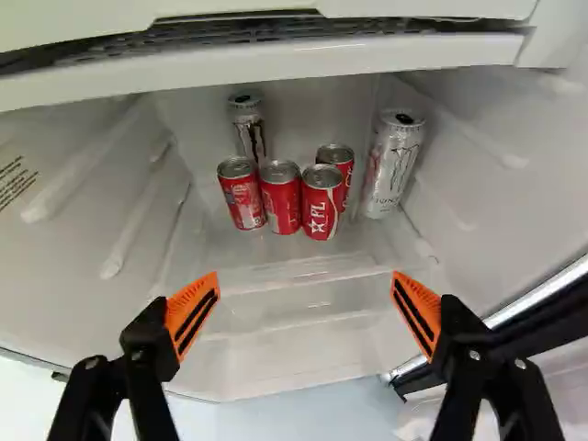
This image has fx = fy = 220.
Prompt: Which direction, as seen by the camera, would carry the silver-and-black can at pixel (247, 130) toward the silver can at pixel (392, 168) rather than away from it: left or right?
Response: right

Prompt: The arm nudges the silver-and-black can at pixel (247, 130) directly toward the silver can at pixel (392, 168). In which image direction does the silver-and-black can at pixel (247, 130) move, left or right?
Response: right

